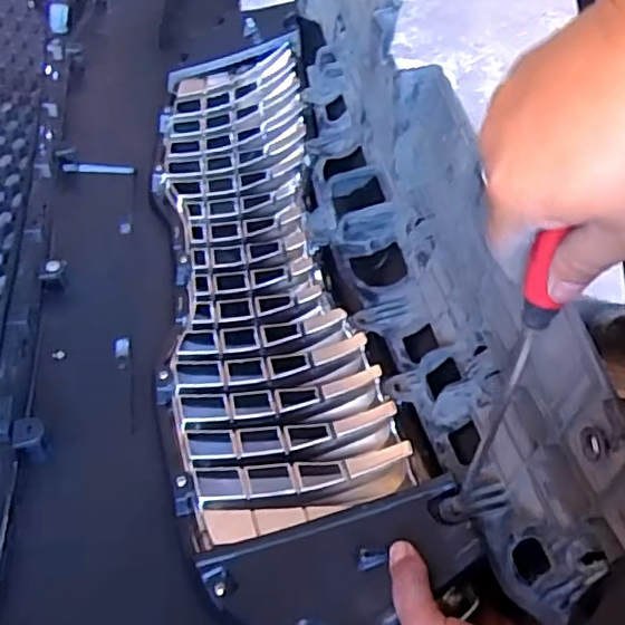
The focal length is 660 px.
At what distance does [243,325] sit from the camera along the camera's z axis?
0.650 m

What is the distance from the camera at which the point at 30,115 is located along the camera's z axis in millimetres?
841

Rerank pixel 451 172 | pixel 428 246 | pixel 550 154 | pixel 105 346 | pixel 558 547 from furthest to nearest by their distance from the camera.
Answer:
pixel 105 346 → pixel 428 246 → pixel 451 172 → pixel 558 547 → pixel 550 154

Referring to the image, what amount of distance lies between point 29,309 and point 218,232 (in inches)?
8.45

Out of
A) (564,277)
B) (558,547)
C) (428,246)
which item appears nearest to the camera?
(564,277)

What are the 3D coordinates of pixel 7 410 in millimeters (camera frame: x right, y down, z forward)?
(-258, 83, 563)

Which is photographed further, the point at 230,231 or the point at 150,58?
the point at 150,58

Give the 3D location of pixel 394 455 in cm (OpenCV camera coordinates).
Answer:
(6.1, 10.6, 49.3)

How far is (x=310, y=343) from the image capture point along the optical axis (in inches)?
24.82

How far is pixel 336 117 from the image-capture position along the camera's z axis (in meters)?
0.812

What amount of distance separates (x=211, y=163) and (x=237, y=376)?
31.6 cm

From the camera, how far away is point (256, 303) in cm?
66.9

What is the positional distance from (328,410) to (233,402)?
8.6 centimetres

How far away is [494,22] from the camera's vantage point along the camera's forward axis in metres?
1.211

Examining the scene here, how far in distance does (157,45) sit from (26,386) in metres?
0.652

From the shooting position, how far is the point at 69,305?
2.264 ft

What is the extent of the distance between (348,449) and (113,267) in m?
0.361

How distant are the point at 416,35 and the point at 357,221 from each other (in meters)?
0.670

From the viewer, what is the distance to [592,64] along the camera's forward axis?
230 mm

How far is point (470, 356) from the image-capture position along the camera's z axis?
49.5 cm

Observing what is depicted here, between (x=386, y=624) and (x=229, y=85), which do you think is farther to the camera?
(x=229, y=85)

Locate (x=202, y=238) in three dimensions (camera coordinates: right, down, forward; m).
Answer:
(-0.123, -0.083, 0.743)
